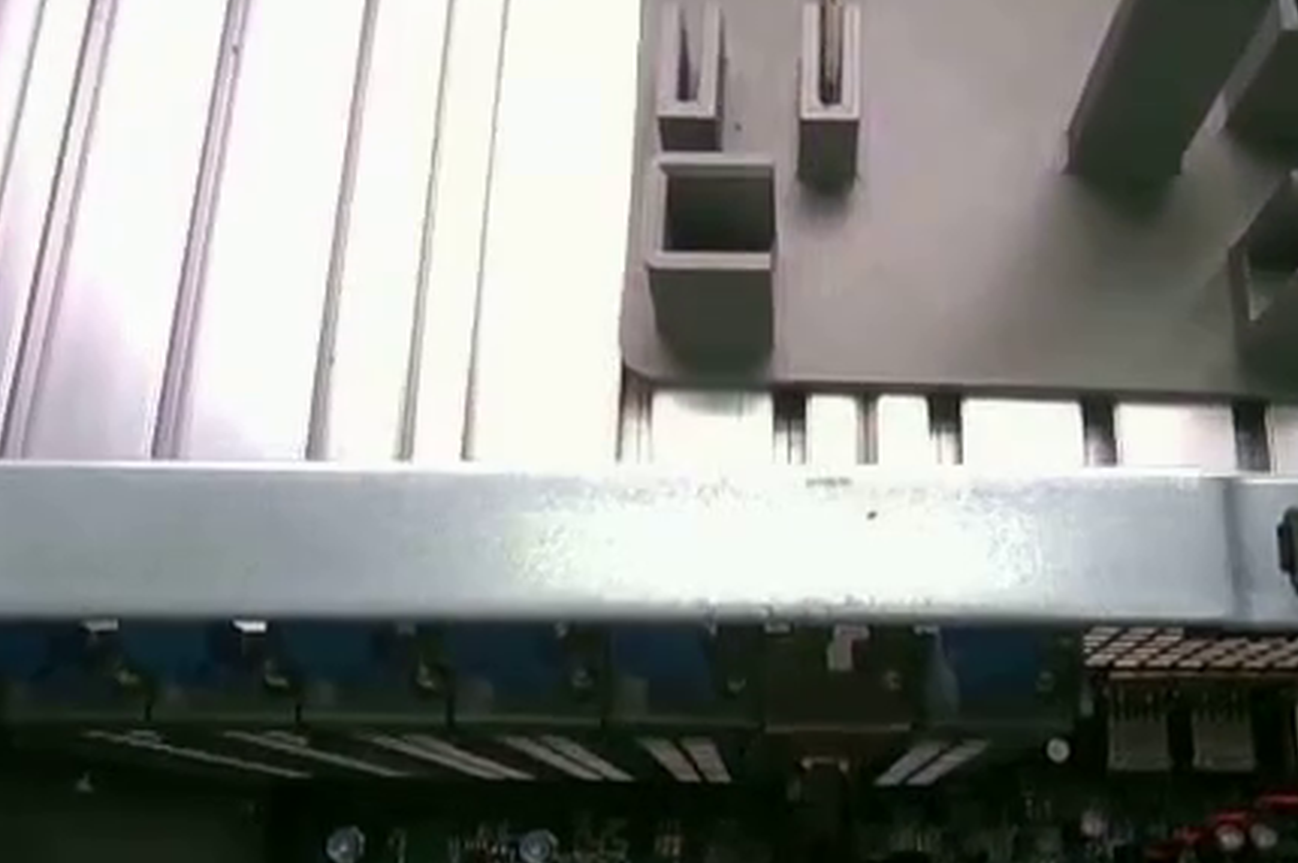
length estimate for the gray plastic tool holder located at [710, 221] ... 53 mm
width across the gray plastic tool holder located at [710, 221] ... 30 mm
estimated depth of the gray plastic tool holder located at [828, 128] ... 302 mm
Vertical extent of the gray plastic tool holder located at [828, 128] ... 29 mm
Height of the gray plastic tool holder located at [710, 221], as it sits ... 40 mm
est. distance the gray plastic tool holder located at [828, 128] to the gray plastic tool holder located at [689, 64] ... 42 mm
